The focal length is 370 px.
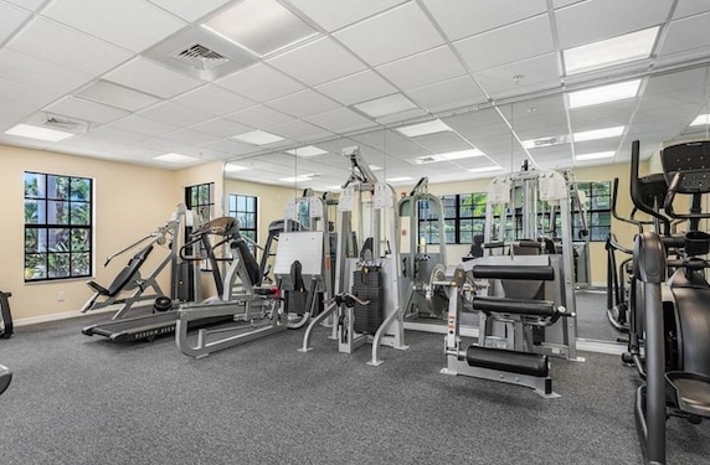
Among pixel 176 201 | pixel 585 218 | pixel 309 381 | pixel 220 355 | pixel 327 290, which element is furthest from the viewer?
pixel 176 201

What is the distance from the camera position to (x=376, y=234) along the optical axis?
4.62 m

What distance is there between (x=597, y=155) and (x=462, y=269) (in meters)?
4.90

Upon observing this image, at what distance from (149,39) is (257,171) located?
4.40 metres

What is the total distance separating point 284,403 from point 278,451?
2.11ft

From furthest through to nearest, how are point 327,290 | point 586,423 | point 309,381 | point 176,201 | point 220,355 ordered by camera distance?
1. point 176,201
2. point 327,290
3. point 220,355
4. point 309,381
5. point 586,423

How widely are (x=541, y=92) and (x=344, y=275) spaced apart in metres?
3.12

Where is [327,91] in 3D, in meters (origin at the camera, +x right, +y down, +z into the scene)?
(-0.31, -1.53, 4.05)

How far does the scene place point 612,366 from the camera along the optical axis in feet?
11.8

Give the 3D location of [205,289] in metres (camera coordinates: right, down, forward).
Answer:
(-3.11, 1.18, 7.66)

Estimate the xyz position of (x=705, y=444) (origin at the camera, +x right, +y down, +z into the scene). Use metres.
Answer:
(2.03, 1.23, 2.25)

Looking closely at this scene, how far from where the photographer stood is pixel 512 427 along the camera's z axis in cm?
245

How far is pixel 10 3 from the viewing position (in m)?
2.39

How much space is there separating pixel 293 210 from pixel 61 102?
3.04 metres

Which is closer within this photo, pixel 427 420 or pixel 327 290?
pixel 427 420

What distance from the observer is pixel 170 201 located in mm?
7851

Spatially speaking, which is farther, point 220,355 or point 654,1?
point 220,355

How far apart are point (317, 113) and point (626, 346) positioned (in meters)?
4.32

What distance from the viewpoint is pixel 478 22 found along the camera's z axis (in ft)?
9.26

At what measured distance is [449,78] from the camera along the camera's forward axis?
3820 mm

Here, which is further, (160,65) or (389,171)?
(389,171)

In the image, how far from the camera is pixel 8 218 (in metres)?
5.56

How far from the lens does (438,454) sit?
214 centimetres
